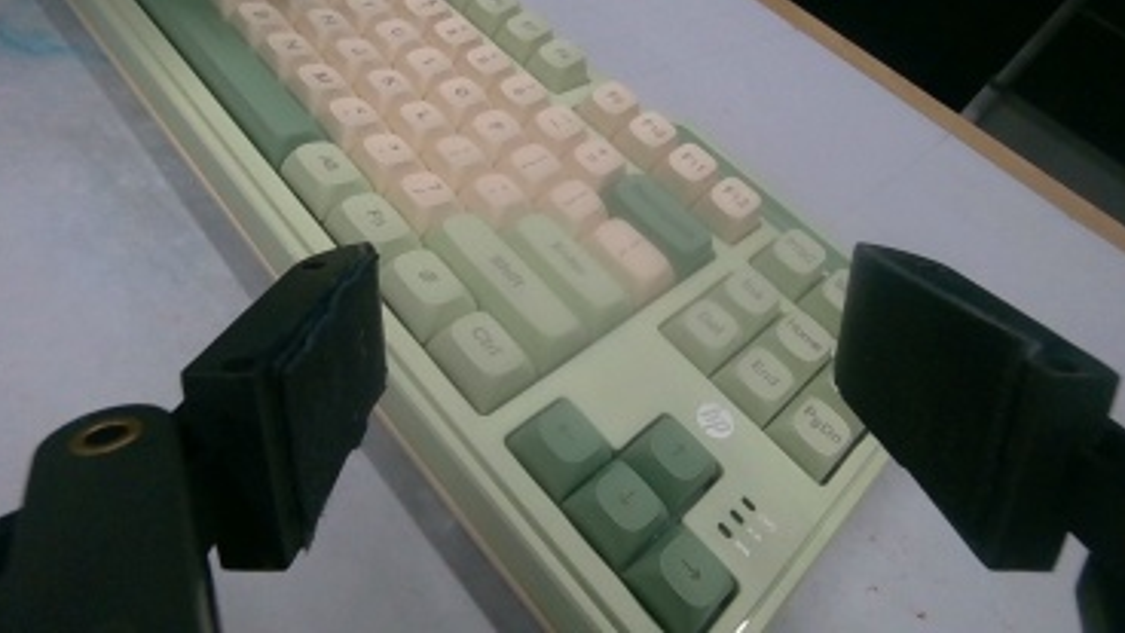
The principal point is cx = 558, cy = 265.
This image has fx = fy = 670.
<question>position of the green space bar wrt camera, x right, y down, z forward, units centimetres?</question>
<answer>[-8.0, -4.1, 19.0]</answer>
<question>Determine the vector, in centimetres, from the camera's origin to the Ctrl key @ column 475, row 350, with components along x right, y down, z forward.</question>
<answer>[-1.9, 2.0, 15.7]</answer>
